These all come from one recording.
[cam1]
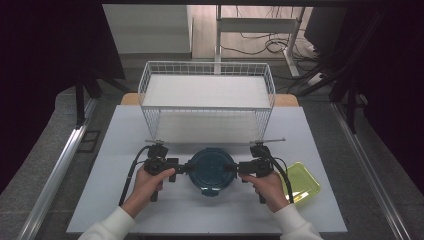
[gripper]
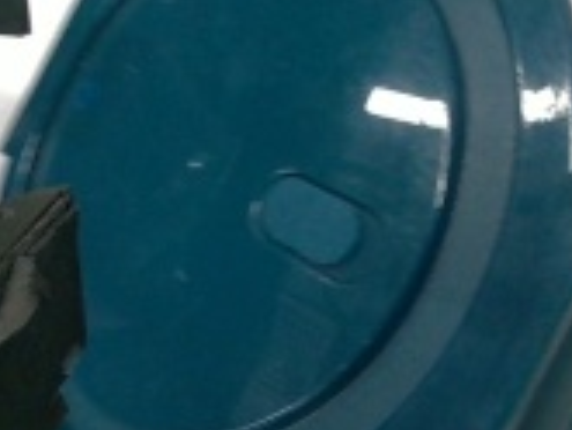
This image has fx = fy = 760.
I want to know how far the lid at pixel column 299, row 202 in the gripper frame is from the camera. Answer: 13.4 cm
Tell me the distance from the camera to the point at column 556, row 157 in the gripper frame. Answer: 11.0 cm
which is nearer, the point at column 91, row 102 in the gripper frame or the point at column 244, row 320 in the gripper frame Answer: The point at column 244, row 320 in the gripper frame
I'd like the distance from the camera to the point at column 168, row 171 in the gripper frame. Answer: 15.7 cm
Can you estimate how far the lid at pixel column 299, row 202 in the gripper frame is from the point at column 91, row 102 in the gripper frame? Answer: 7.0 cm
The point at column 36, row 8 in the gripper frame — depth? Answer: 34.5 cm
